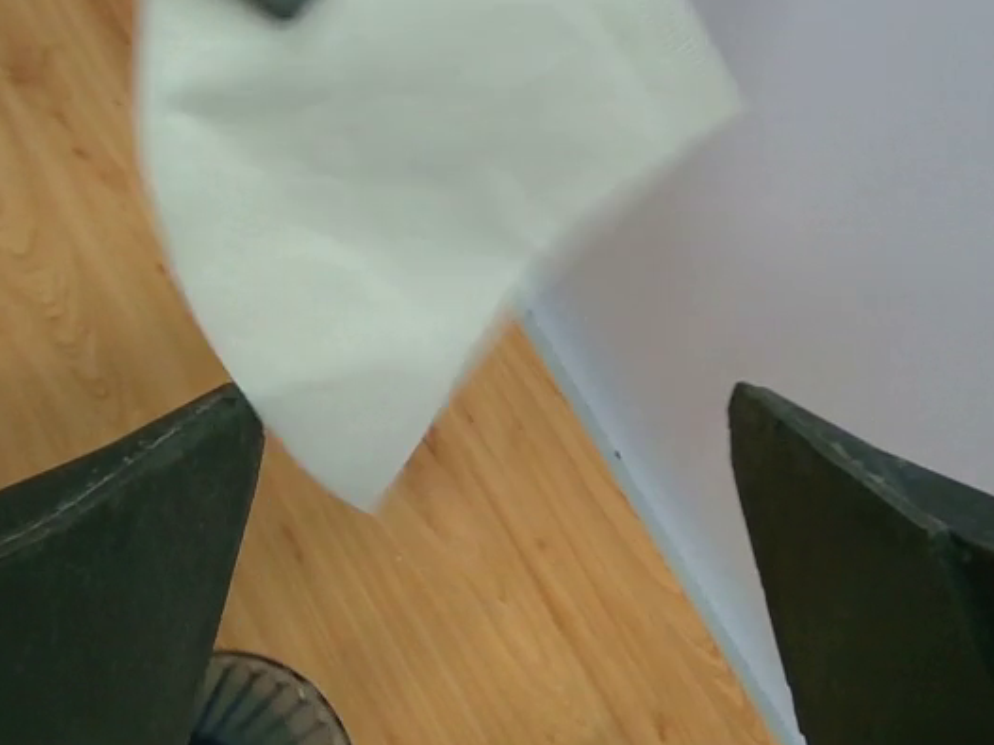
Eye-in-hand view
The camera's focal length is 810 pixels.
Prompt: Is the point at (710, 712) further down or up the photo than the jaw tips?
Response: Down

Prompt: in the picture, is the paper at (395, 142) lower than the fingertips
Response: No

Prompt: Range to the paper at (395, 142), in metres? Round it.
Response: 0.13 m

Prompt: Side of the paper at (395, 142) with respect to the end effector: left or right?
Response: Left

